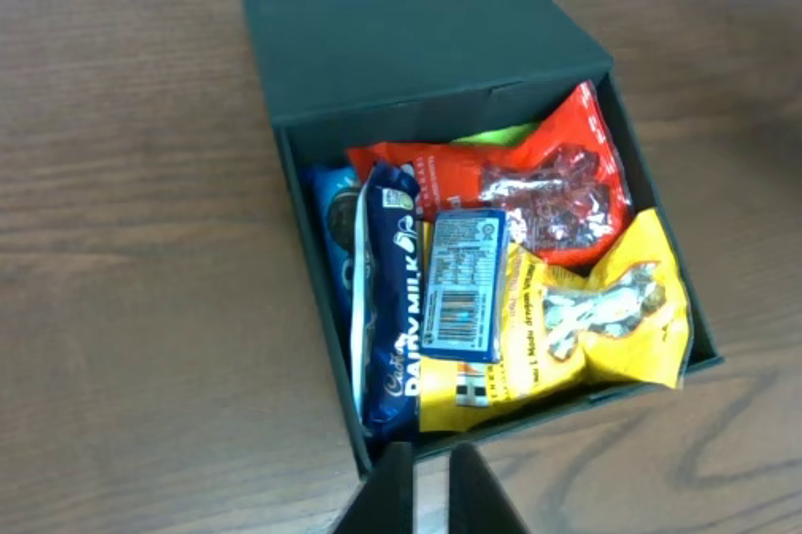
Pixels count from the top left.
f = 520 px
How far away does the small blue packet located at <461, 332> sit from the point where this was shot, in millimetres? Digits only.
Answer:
250
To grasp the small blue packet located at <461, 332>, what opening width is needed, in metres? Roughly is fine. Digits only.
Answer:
0.04
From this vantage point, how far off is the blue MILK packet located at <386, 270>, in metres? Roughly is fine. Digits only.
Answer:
0.27
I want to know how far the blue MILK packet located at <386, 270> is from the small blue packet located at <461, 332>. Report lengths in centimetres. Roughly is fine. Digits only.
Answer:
5
